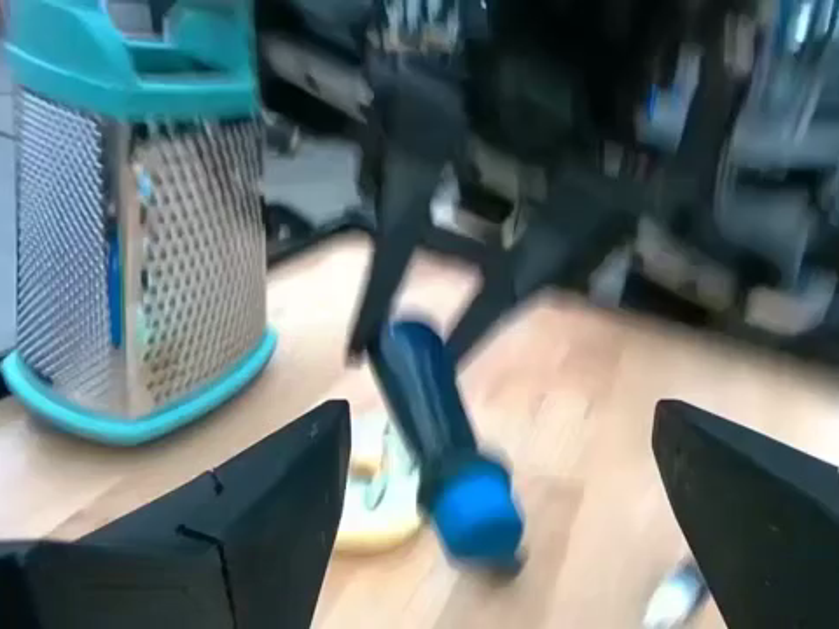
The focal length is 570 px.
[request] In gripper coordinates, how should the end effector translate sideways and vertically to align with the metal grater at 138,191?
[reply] 15.7 cm left, 2.2 cm up
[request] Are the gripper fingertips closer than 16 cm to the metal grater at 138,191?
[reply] No
